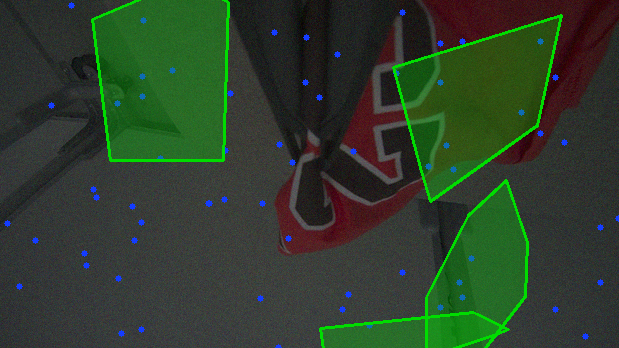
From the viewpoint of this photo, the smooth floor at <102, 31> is 554 millimetres away.
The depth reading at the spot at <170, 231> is 530 millimetres.
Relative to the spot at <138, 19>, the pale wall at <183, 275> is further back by 269 millimetres.
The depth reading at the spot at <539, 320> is 395 millimetres.
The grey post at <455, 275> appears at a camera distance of 465 millimetres.
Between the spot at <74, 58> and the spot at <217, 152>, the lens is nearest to the spot at <217, 152>.
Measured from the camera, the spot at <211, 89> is 232 millimetres away.
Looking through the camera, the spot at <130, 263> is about 483 millimetres away.
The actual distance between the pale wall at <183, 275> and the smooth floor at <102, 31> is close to 626 millimetres.
